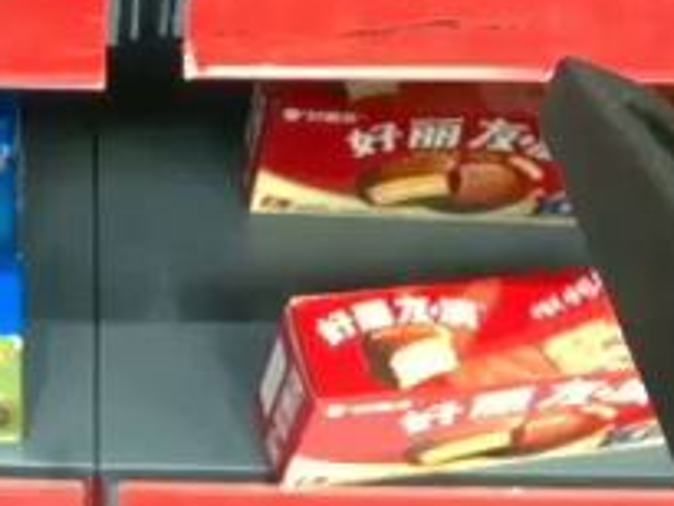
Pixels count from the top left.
<question>Which of pixel column 47, row 441 and pixel column 379, row 251 is the camera farther from?</question>
<answer>Pixel column 379, row 251</answer>
<question>distance from camera to pixel column 415, row 478? [millimetres]</question>
<answer>About 629 millimetres</answer>
<question>Estimate how far from the lens pixel column 609, row 418 is. [millimetres]</question>
<answer>About 612 millimetres</answer>
<question>At what distance from the camera does pixel column 228, row 267 appear? [millimetres]</question>
<answer>About 668 millimetres</answer>
<question>Tell me how far it is between pixel column 228, row 267 and pixel column 379, row 251. [millimetres]</question>
<answer>About 95 millimetres</answer>
<question>Judge whether pixel column 530, row 497 lies more than 930 millimetres away from the camera.</question>
<answer>No</answer>
<question>Check whether the distance from the camera to pixel column 254, row 251 is below 1000 millimetres.</question>
<answer>Yes</answer>
<question>Let me check the distance from pixel column 47, row 441 to pixel column 609, row 418. [millimetres]</question>
<answer>About 294 millimetres</answer>
